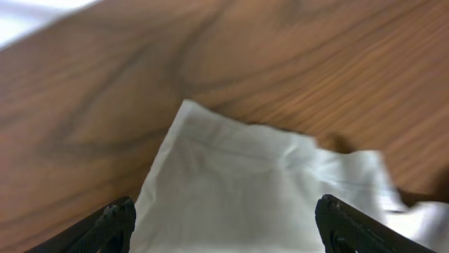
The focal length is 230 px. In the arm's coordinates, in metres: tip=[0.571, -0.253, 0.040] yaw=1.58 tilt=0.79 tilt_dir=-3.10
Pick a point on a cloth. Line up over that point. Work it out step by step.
Cloth: pixel (240, 178)
Where the gripper would land: (226, 207)
Gap right in the picture ≈ 0.008 m
Gap up in the picture ≈ 0.017 m
Picture right, in the arm's axes = (cos(yaw), sin(yaw)) = (cos(1.58), sin(1.58)) = (-0.009, 1.000)
Picture up, in the arm's axes = (-sin(yaw), cos(yaw)) = (-1.000, -0.009)
Move = gap right × picture right + gap up × picture up = 0.008 × (-0.009, 1.000) + 0.017 × (-1.000, -0.009) = (-0.017, 0.008) m
Goal = tip + move = (0.571, -0.253) + (-0.017, 0.008) = (0.554, -0.245) m
Length of the move = √((-0.017)² + 0.008²) = 0.019 m
Lined up to begin with (within 0.02 m)? 0.019 < 0.02, so yes
